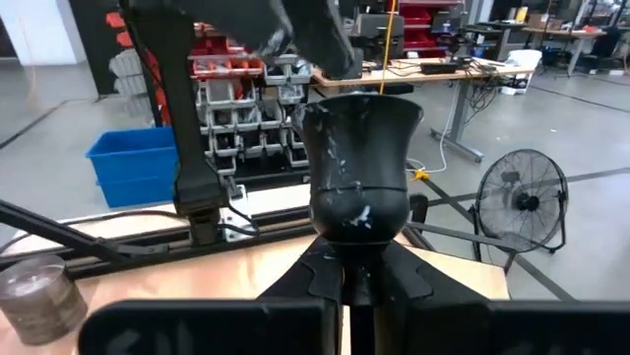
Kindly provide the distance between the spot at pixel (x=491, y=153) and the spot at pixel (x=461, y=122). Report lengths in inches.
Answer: 15.7 in
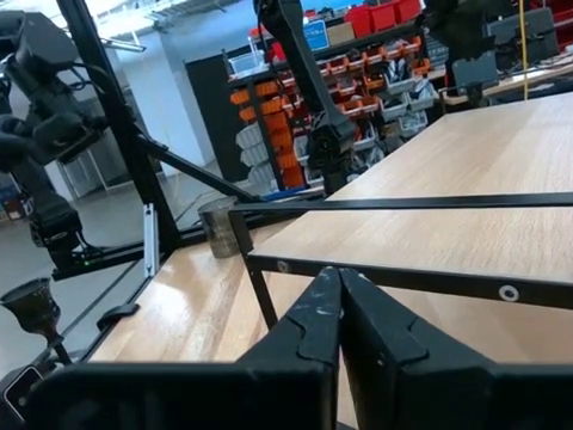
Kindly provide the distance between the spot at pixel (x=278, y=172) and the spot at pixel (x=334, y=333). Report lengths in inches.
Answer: 118.1 in
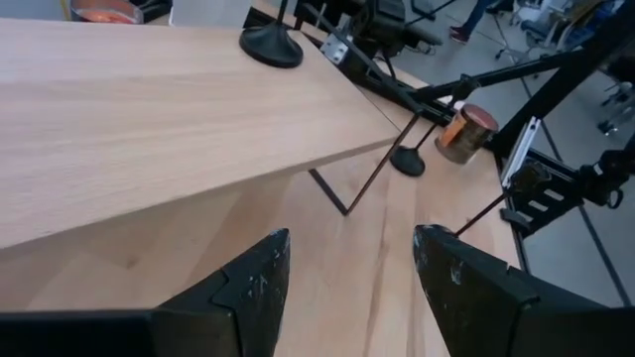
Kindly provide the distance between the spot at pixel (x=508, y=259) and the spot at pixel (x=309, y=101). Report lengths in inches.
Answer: 15.9 in
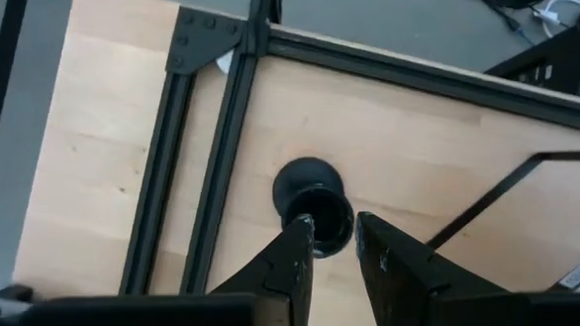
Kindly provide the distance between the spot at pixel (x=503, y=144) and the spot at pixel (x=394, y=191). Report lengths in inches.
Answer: 4.4 in
